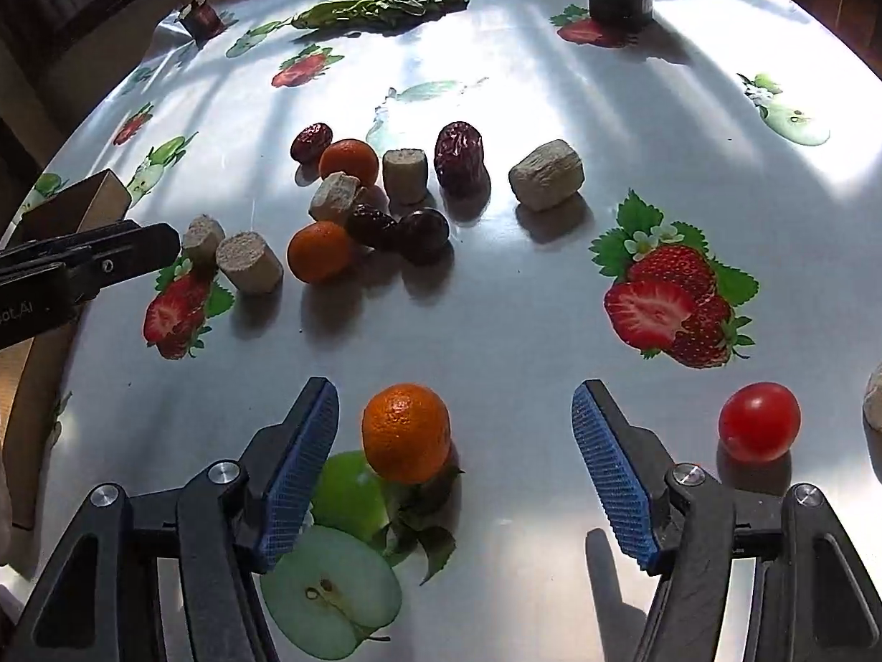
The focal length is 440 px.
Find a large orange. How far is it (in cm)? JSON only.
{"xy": [406, 426], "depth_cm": 13.3}
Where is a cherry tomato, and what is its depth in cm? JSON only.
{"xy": [760, 419], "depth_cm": 11.1}
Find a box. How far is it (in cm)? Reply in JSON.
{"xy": [95, 203], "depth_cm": 26.3}
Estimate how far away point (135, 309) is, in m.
0.23
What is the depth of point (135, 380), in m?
0.20
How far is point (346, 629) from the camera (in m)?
0.12
